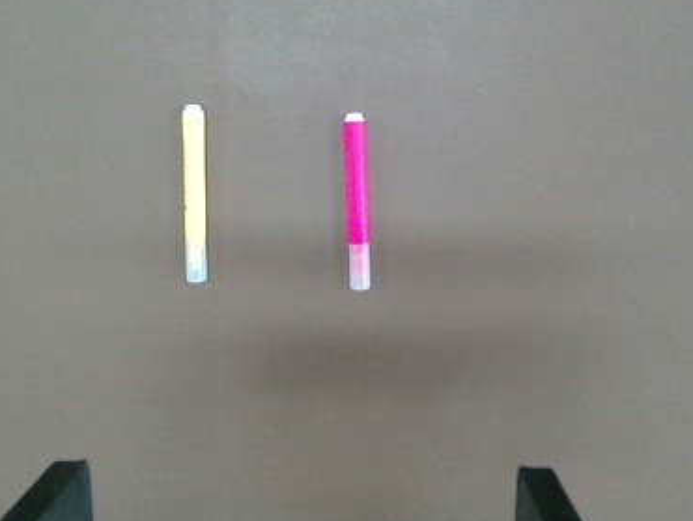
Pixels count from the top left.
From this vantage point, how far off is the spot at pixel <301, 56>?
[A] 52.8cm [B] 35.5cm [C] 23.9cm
[A] 52.8cm

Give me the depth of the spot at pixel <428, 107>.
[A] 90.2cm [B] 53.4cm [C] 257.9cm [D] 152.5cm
[B] 53.4cm

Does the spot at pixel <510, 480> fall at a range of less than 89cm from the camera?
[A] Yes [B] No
[A] Yes

